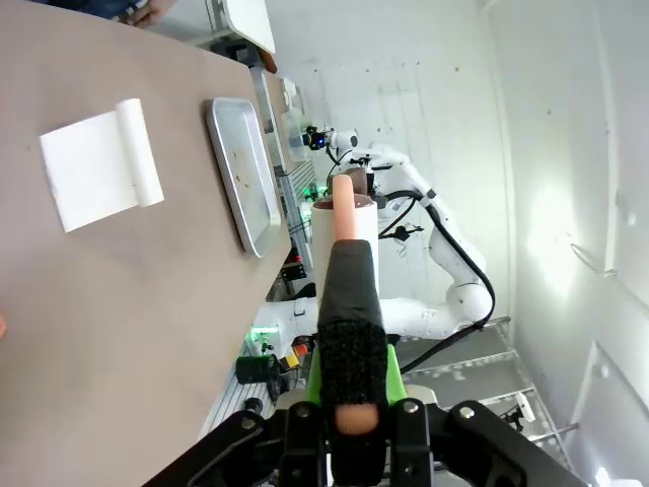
point [241, 149] vs point [363, 54] nearer camera = point [241, 149]
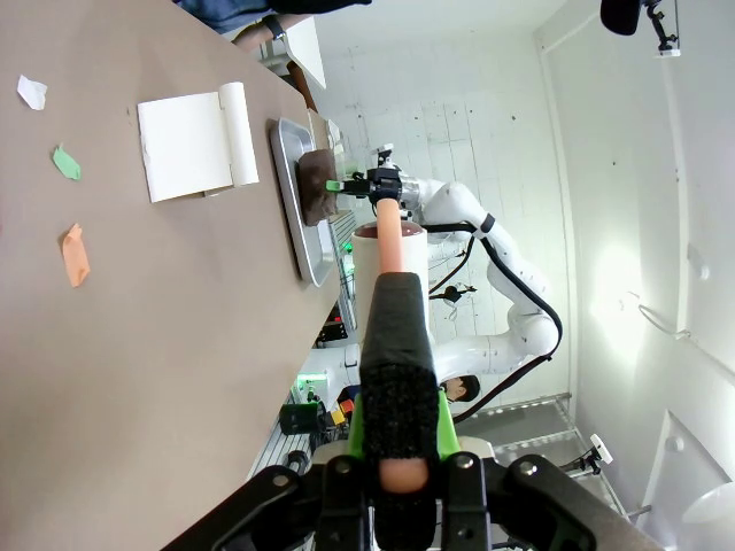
point [714, 202] vs point [332, 202] nearer camera = point [332, 202]
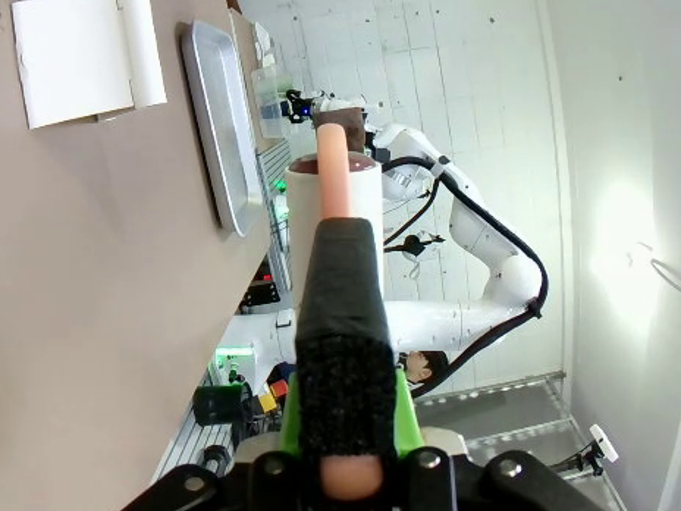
point [90, 375] vs point [430, 8] nearer camera = point [90, 375]
